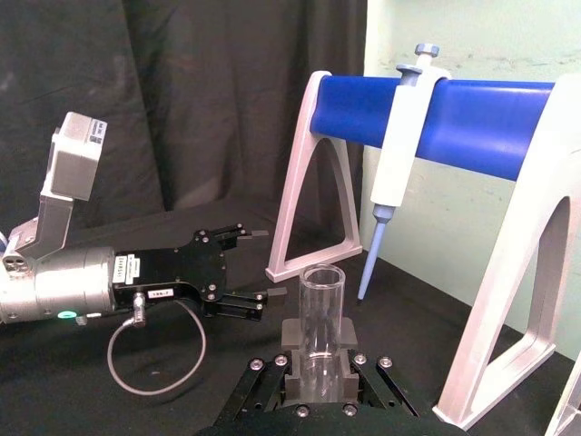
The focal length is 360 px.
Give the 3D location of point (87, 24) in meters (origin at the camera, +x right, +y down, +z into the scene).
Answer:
(-0.314, -0.302, 0.549)

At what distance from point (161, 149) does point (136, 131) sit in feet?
0.187

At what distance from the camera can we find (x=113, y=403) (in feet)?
1.074

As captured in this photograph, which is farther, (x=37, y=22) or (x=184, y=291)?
(x=37, y=22)

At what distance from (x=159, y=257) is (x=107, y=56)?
43.3 cm

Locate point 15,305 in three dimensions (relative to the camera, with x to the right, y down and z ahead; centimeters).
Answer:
(-20.8, 6.6, 26.9)

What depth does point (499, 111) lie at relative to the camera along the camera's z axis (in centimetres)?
26.2

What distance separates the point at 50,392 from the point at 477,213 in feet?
2.436

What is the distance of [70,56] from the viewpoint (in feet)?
1.819

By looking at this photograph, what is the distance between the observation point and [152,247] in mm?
606

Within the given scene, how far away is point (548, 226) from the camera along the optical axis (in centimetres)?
28.8

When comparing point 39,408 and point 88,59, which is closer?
point 39,408

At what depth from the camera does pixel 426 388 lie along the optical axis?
34.9 cm

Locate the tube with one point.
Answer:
[320, 314]

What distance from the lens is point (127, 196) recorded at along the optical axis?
27.00 inches

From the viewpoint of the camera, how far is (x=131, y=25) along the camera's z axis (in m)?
0.594

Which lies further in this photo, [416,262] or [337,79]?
[416,262]

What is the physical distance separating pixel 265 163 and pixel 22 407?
59.8 cm
